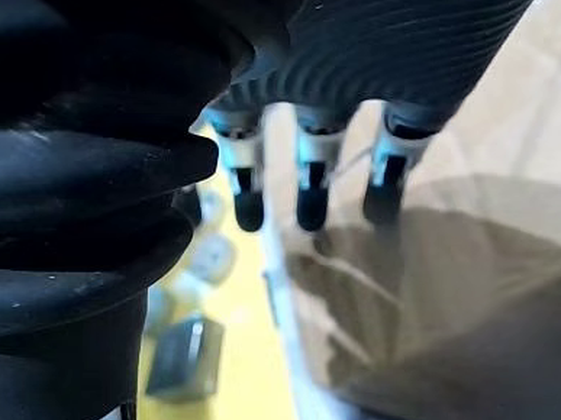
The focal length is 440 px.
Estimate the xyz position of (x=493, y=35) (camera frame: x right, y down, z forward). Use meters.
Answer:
(0.037, -0.030, 0.085)

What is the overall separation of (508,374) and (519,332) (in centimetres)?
1.1

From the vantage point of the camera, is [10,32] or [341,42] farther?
[341,42]

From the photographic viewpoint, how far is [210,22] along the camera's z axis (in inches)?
2.04

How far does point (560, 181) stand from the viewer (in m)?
0.12

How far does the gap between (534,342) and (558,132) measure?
59 mm

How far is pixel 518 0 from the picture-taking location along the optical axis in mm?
79

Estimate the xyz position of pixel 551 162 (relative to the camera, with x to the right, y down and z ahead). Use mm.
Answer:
(74, -12, 129)

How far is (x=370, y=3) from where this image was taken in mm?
72

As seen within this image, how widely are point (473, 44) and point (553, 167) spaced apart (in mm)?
62

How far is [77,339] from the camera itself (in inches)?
2.41

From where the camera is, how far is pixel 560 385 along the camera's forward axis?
0.11 meters

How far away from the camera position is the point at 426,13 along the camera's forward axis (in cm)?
7.5

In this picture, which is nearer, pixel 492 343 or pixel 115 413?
pixel 115 413

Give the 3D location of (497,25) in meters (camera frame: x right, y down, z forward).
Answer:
(0.037, -0.031, 0.082)

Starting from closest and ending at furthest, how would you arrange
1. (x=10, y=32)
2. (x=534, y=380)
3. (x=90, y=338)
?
(x=10, y=32) < (x=90, y=338) < (x=534, y=380)

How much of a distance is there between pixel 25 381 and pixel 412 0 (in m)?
0.08

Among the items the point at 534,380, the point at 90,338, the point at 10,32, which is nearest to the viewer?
the point at 10,32

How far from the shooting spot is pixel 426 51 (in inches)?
3.28

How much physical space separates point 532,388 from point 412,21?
0.09m

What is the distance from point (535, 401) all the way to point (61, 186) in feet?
0.40

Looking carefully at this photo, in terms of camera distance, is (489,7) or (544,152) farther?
(544,152)

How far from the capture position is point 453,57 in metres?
0.09
